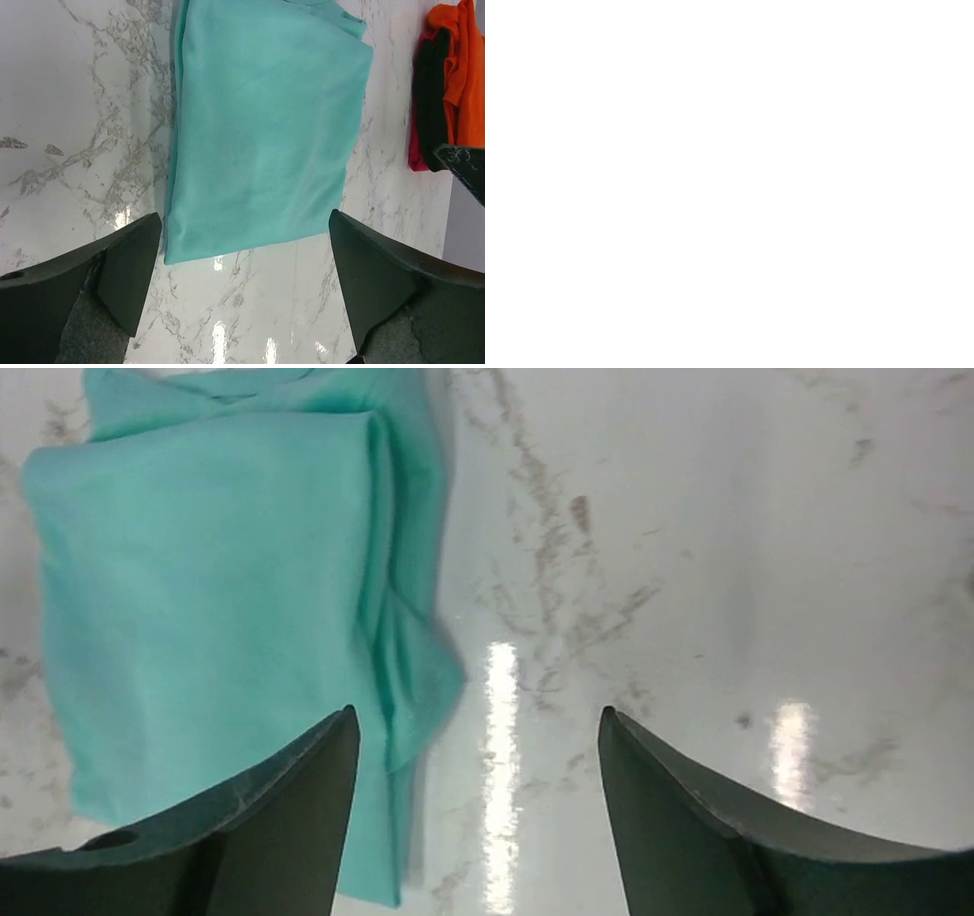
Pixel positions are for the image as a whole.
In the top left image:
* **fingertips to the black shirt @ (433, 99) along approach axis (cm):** 29.4
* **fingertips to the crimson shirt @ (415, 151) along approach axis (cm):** 25.6
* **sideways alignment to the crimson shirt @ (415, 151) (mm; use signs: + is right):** +270
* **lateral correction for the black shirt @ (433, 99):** right
